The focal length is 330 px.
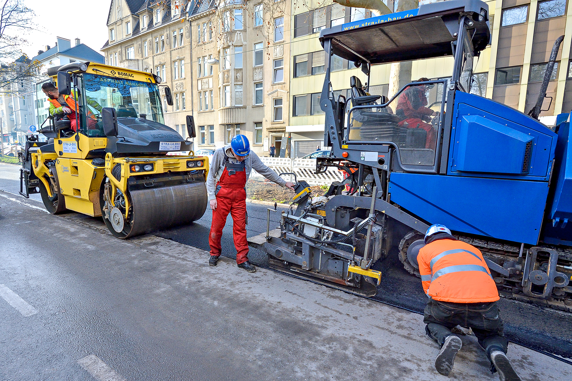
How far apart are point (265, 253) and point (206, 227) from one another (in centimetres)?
199

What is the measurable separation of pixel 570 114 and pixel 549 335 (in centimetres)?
206

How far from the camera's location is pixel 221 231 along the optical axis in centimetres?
467

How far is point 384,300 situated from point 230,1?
80.2ft

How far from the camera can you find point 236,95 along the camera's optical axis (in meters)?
25.2

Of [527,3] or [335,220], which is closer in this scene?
[335,220]

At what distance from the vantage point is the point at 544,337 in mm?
3031

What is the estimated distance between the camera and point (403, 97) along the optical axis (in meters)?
3.80

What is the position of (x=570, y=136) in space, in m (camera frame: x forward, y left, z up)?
(3.02, -2.58, 0.49)

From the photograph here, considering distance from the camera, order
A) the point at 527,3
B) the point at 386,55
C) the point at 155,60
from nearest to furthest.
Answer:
the point at 386,55 < the point at 527,3 < the point at 155,60

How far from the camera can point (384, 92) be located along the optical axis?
14.0m

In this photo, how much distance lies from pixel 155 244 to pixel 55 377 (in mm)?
3276

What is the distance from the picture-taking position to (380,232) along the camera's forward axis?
153 inches

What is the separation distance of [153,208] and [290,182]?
2.63m

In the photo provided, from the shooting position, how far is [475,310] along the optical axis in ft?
8.55

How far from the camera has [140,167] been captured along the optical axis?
18.5ft

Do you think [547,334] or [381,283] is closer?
[547,334]

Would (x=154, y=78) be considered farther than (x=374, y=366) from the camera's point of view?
Yes

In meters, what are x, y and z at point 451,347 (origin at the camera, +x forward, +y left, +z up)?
(2.45, -1.21, -1.15)

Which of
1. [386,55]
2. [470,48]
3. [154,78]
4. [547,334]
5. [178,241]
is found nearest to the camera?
[547,334]

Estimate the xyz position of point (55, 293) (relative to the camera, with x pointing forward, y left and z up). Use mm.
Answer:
(3812, 2628, -1176)

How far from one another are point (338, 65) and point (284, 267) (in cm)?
302

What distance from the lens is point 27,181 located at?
8.20m
